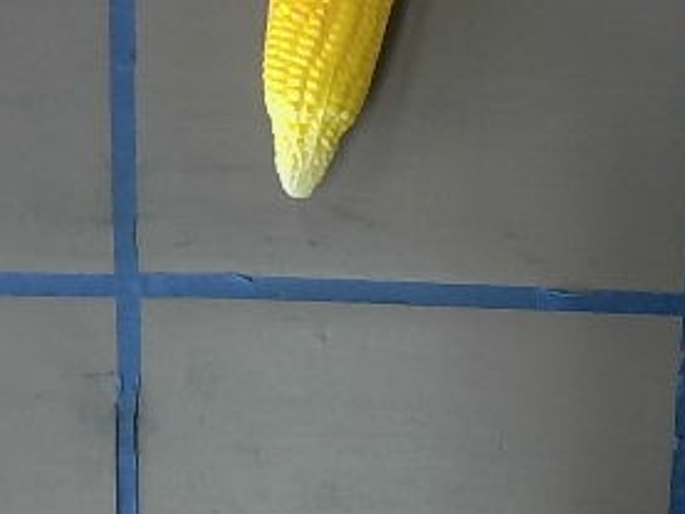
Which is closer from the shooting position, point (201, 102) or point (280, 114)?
point (280, 114)

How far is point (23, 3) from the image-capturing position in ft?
1.627

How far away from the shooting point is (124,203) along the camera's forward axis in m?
0.495

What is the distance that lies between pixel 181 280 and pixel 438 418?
122 mm

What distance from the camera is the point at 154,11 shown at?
0.490 meters

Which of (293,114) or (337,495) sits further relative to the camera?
(337,495)

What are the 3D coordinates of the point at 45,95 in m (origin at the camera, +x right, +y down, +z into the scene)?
(-0.120, -0.065, 0.497)

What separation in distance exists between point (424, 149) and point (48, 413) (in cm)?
19.6

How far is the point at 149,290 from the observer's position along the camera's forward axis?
495mm

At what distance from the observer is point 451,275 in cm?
47.8

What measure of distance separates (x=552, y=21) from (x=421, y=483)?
0.654 ft

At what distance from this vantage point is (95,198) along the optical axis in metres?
0.496

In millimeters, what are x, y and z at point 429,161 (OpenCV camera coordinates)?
(36, -39, 478)

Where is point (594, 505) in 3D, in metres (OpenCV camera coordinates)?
(0.107, 0.106, 0.474)

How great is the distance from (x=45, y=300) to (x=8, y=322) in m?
0.019

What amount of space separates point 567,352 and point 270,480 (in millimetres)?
139

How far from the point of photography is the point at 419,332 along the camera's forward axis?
0.481 m

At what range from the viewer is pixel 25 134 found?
49.8cm

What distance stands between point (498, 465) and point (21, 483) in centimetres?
20.6

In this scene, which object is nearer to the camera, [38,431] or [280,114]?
[280,114]

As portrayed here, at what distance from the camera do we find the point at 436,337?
1.575 ft
